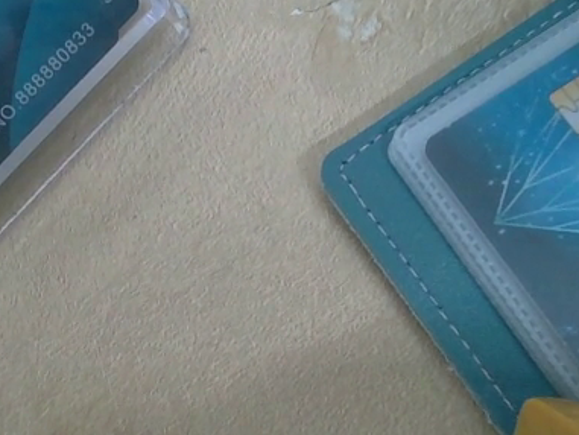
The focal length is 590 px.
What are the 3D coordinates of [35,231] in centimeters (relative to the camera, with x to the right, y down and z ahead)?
(-5.2, 0.3, 11.7)

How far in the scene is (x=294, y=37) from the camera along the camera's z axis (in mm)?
122

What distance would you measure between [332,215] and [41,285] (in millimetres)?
60

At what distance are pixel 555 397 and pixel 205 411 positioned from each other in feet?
0.195

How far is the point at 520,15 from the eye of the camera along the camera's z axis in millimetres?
121

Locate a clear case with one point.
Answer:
(161,14)

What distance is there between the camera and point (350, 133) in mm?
118

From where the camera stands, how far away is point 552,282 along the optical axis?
0.104 meters

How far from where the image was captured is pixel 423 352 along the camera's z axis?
0.111 m

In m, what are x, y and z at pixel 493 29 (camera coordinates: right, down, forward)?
(0.039, -0.036, 0.120)

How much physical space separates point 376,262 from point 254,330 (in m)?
0.026

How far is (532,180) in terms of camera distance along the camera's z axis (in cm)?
10.6

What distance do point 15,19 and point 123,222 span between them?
0.043 m

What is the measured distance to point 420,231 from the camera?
0.354 feet

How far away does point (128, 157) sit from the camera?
0.390ft
